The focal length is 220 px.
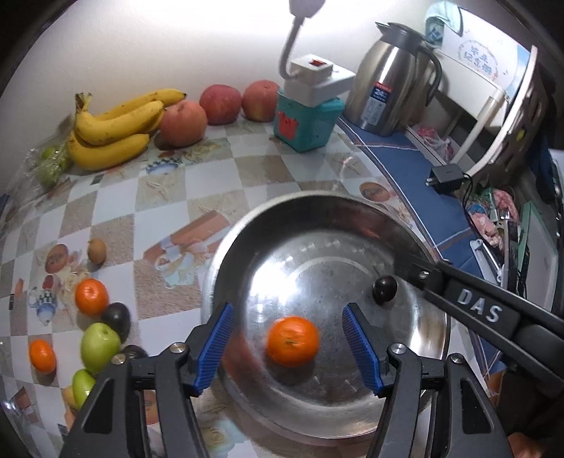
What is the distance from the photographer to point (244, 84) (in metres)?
0.324

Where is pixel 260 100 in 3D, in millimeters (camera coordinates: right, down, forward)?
(-41, -243, 296)

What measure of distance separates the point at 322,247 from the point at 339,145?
0.706 ft

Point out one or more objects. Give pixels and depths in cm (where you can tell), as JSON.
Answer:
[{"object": "steel bowl", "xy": [317, 243], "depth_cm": 22.4}, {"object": "steel thermos jug", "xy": [391, 81], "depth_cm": 29.5}, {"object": "teal box", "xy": [307, 123], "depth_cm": 25.7}, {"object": "black charger", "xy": [446, 178], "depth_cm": 30.6}, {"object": "dark plum", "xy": [385, 290], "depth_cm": 19.0}, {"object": "small brown fruit", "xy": [97, 250]}]

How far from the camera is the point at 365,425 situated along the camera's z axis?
11.9 cm

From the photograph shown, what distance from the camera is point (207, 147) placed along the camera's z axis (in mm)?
275

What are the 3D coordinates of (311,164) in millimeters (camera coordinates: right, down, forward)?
(37, -118, 289)

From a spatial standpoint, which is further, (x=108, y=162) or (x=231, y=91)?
(x=231, y=91)

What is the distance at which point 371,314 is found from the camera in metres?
0.195

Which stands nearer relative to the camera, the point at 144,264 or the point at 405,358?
the point at 405,358

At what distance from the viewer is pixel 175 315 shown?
0.165 metres

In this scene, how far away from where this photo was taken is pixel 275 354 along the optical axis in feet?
0.475

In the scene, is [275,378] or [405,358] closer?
[405,358]

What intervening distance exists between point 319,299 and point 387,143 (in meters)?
0.381

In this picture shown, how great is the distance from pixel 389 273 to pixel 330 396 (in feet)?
0.472

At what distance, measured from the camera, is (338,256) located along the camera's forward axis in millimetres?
222

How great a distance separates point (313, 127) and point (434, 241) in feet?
0.780

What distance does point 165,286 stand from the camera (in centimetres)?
17.5
